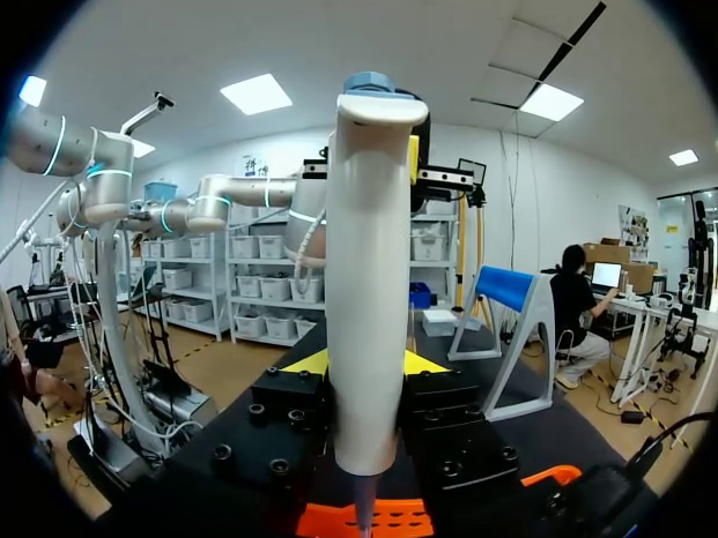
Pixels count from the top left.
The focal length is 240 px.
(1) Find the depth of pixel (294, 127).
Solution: 2.67 m
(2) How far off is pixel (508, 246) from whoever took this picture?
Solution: 2.47 m
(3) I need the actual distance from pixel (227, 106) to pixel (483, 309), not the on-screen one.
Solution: 3.47 m
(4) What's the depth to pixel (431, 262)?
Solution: 2.11 m
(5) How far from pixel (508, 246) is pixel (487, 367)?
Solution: 2.44 m
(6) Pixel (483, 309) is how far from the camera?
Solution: 2.15 m
